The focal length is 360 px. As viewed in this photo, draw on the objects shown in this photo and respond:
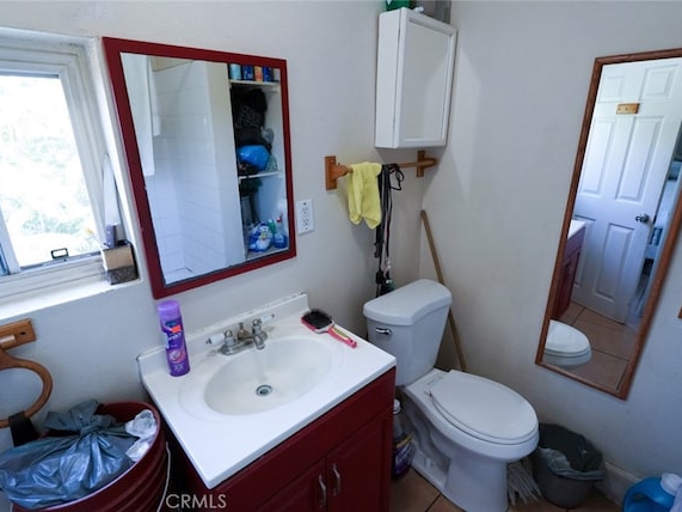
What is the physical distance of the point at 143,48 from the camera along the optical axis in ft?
2.96

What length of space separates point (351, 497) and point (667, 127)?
1627mm

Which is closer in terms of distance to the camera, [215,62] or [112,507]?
[112,507]

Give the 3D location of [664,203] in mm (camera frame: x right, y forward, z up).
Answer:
(1126, 1255, 181)

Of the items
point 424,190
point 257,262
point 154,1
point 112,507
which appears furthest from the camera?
point 424,190

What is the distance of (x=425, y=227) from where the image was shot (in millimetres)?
1914

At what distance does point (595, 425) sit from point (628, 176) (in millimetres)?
1059

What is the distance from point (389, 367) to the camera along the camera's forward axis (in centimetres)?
116

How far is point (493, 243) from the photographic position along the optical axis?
1.69m

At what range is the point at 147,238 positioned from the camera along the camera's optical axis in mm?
1006

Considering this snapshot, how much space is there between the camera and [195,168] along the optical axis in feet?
3.59

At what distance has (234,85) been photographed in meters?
1.10

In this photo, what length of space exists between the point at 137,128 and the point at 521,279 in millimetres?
1596

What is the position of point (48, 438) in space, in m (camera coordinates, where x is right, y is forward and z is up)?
(-0.69, 0.84, -0.43)

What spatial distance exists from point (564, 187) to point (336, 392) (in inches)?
46.9

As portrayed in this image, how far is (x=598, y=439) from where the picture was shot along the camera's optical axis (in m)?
1.58

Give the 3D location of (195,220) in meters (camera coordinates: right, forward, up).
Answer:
(-0.46, 1.12, 0.11)

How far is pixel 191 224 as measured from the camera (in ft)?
3.64

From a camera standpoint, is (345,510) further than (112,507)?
Yes

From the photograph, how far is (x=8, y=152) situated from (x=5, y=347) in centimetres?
47

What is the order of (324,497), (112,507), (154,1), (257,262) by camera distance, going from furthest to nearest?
1. (257,262)
2. (324,497)
3. (154,1)
4. (112,507)

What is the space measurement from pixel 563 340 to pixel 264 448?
140 cm

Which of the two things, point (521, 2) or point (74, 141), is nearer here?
point (74, 141)
